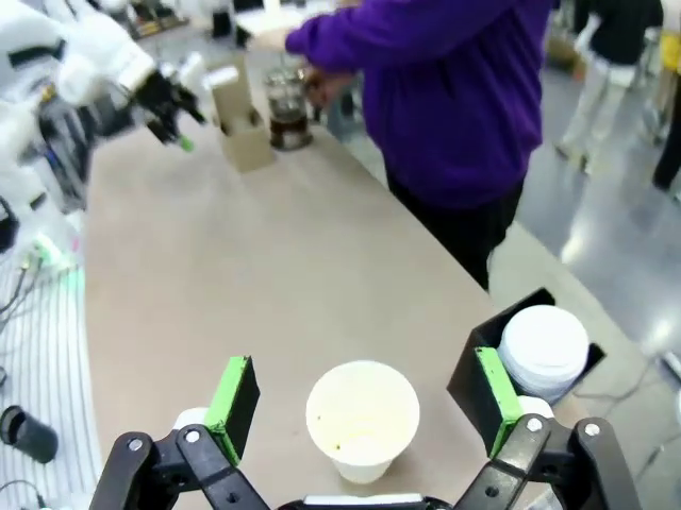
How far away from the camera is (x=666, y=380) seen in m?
1.220

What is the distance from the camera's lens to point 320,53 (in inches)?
23.68

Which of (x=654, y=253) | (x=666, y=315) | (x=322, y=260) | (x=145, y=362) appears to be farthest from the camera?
(x=654, y=253)

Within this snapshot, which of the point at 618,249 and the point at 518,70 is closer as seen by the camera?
the point at 518,70

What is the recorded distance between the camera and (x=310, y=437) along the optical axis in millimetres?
430

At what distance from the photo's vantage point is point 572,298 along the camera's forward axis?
1559 mm

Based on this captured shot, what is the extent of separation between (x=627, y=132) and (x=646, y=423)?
278.4 centimetres

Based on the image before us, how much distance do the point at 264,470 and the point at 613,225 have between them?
2323 mm

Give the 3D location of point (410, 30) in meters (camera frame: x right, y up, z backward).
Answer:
(0.094, 0.317, -0.456)

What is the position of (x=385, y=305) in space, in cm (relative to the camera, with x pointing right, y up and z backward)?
(6.5, -6.1, -55.6)

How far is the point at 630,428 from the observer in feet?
3.651

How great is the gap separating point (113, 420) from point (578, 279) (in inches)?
75.32

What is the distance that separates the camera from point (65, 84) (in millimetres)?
521

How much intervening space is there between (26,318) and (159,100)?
629mm

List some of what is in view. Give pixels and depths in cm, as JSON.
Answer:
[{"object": "cup", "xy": [362, 415], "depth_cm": 37.0}]

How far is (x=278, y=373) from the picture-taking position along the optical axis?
0.489 metres

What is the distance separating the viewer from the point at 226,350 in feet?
1.685
